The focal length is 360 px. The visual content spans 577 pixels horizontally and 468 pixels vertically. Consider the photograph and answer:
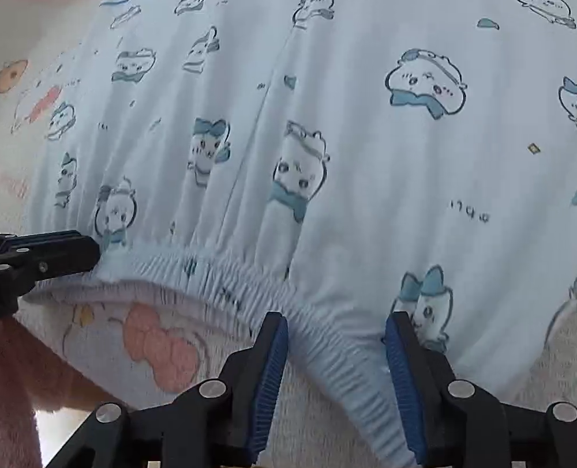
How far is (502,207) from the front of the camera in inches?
4.93

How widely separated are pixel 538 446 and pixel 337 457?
88mm

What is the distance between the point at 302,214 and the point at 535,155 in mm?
107

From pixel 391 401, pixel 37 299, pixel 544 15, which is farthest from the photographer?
pixel 37 299

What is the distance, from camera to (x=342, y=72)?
16.5 cm

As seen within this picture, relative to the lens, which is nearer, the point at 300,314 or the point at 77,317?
the point at 300,314

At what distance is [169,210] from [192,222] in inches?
0.72

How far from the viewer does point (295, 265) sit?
14.6 centimetres

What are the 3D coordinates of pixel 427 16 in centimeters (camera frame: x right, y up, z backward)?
(7.6, 12.6, -16.5)

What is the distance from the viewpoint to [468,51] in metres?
0.15

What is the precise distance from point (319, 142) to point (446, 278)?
82 mm

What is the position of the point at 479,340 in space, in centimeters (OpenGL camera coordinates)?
(7.2, -4.1, -11.7)

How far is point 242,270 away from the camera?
0.501ft

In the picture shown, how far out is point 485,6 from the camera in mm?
157

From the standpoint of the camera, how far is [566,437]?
51 mm

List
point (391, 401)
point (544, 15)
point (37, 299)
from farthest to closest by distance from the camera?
point (37, 299)
point (544, 15)
point (391, 401)

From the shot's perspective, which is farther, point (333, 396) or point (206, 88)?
point (206, 88)

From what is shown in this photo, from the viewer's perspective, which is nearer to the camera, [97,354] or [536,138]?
[536,138]

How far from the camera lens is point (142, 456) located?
0.232 feet

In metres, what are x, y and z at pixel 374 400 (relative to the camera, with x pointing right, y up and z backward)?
(0.030, -0.062, -0.119)

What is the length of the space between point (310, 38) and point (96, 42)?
0.27m

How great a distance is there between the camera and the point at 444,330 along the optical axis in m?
0.12
